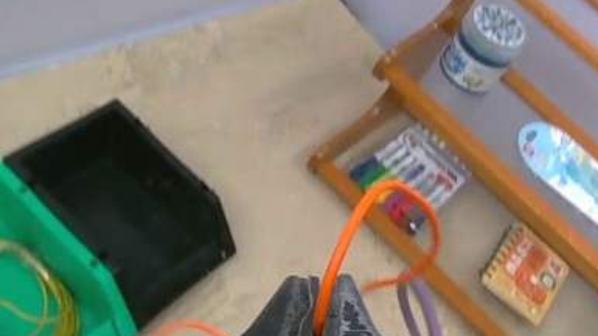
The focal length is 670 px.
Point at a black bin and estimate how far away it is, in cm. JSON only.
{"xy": [98, 168], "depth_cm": 67.2}
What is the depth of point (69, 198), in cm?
64.3
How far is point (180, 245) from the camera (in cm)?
65.9
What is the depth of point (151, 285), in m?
0.575
